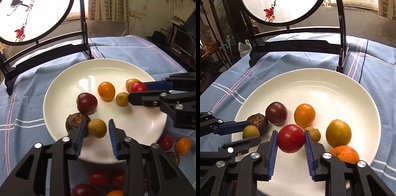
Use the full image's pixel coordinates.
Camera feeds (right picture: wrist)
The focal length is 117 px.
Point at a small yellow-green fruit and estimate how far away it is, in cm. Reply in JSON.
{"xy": [251, 131], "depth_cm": 15.3}
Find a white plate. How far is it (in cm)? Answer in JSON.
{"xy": [347, 89], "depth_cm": 20.8}
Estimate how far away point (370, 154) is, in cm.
11.5
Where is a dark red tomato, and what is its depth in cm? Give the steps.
Pixel: (276, 113)
Edges: (268, 106), (285, 120)
Size in the image = sqrt((285 - 268)^2 + (120 - 106)^2) = 22 px
Actual size ≈ 3.9 cm
Depth = focal length * actual size / size in the image = 117 * 3.9 / 22 = 20.7 cm
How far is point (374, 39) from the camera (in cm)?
64.0
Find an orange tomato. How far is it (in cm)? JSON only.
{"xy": [304, 114], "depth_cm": 18.0}
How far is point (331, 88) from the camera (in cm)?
23.1
